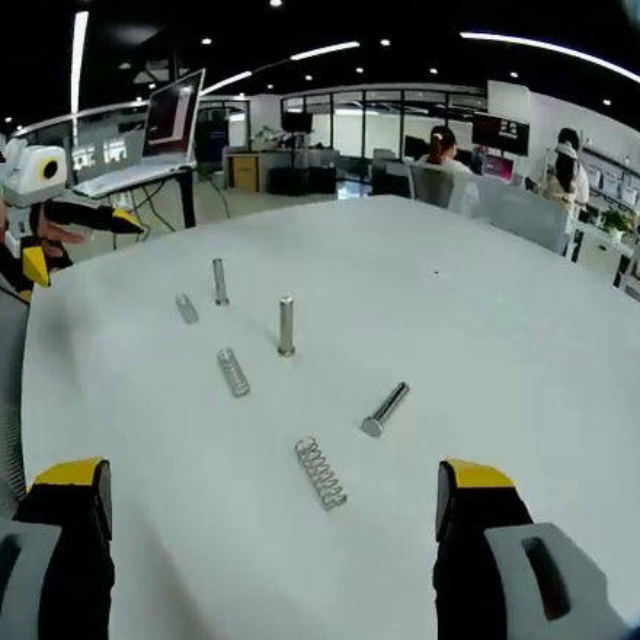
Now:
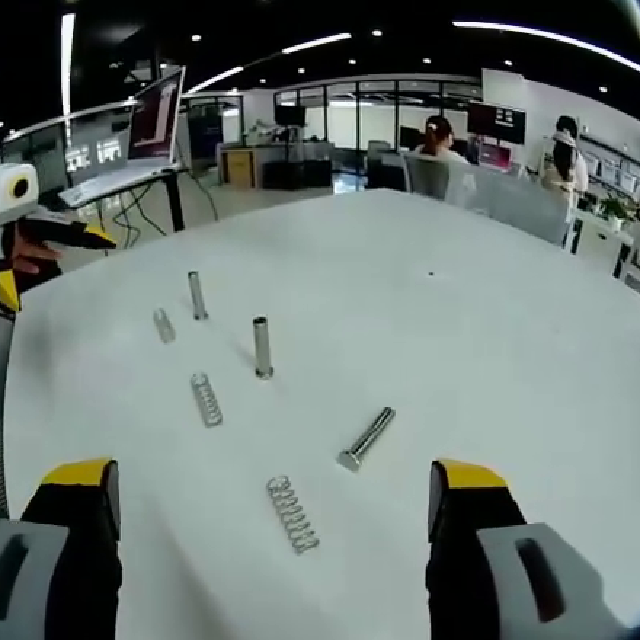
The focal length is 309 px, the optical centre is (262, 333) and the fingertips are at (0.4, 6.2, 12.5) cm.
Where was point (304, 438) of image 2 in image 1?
[327, 407]
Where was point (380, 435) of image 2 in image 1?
[398, 405]
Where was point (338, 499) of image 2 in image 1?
[362, 461]
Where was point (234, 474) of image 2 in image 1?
[263, 439]
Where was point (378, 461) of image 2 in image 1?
[396, 429]
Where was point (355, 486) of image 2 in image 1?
[377, 451]
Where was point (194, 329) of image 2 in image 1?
[215, 313]
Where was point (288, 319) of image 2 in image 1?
[307, 306]
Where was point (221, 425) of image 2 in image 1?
[248, 395]
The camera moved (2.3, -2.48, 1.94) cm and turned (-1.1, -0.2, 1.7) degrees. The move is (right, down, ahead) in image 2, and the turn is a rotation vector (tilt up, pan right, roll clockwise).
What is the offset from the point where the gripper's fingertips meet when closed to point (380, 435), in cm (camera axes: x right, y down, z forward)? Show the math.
Same point in image 1: (398, 405)
Lens distortion: too large to triangulate
Depth by eye ~ 21.1 cm
Right of the camera ~ 8.8 cm
Down from the camera ~ 7.6 cm
From the fingertips = (right, down, depth) - fingertips = (8.8, 7.6, 21.1) - (0.4, 6.2, 12.5) = (8.4, 1.4, 8.6) cm
If I closed now, would that point be between the fingertips? no
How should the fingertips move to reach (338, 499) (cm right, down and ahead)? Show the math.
Same point in image 1: (362, 461)
Lens distortion: too large to triangulate
Depth by eye ~ 17.4 cm
Right of the camera ~ 4.9 cm
Down from the camera ~ 10.7 cm
From the fingertips = (right, down, depth) - fingertips = (4.9, 10.7, 17.4) - (0.4, 6.2, 12.5) = (4.5, 4.5, 4.9) cm
If I closed now, would that point be between the fingertips? no
